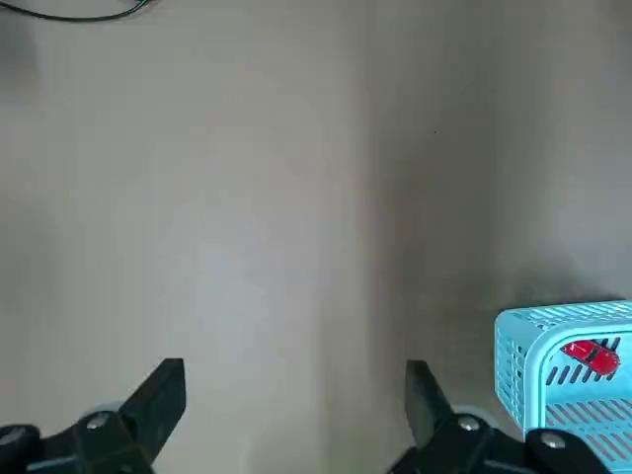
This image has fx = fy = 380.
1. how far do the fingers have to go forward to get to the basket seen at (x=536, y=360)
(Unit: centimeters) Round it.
31 cm
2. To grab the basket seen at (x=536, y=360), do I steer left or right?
Right
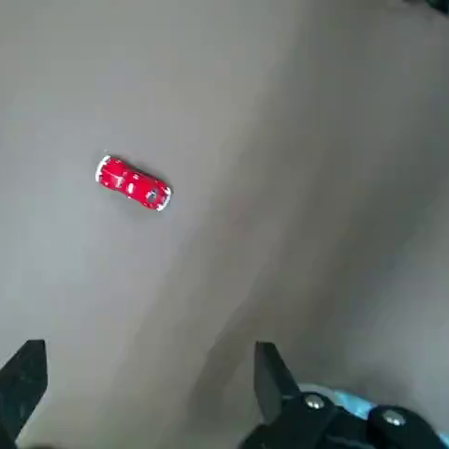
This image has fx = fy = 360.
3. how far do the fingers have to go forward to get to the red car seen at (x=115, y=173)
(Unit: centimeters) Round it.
41 cm
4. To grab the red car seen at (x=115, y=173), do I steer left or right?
Left
